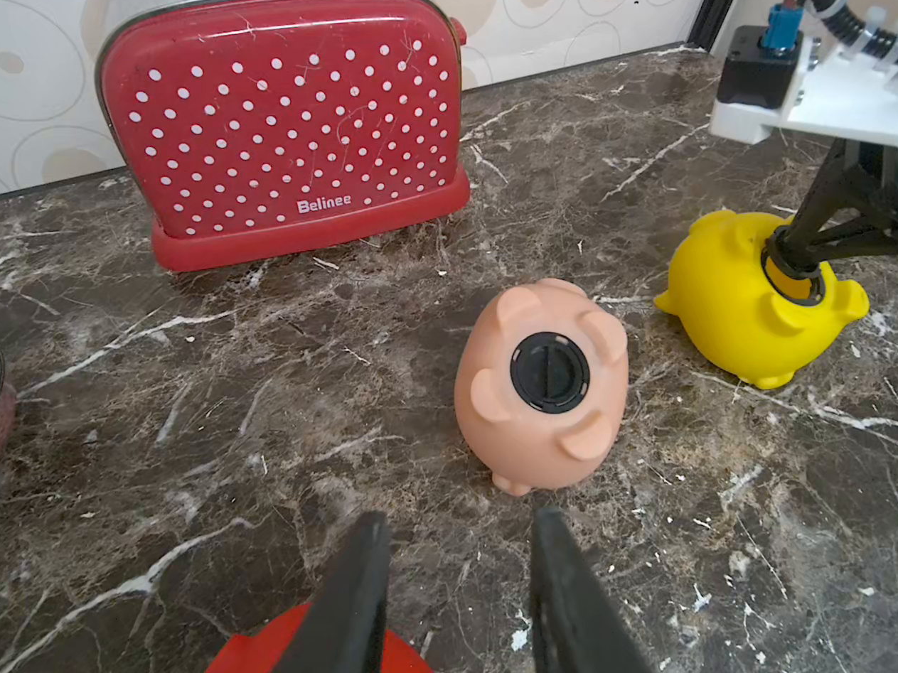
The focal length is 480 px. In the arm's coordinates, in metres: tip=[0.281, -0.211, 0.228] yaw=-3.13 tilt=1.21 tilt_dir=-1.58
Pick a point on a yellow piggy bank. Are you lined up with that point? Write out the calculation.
Yellow piggy bank: pixel (758, 330)
Where the gripper would land if lowered vertically: (431, 664)
Error right in the picture: about 0.209 m
Error up in the picture: about 0.157 m
Picture right, in the arm's axes = (cos(yaw), sin(yaw)) = (cos(-3.13), sin(-3.13)) = (-1.000, -0.012)
Picture up, in the arm's axes = (-sin(yaw), cos(yaw)) = (0.012, -1.000)
Move = error right * picture right + error up * picture up = 0.209 * (-1.000, -0.012) + 0.157 * (0.012, -1.000) = (-0.207, -0.160) m
Target = tip + move = (0.281, -0.211) + (-0.207, -0.160) = (0.074, -0.371) m
Distance to move = sqrt((-0.207)^2 + (-0.160)^2) = 0.262 m
Lined up (within 0.02 m)? 0.262 >= 0.02, so no
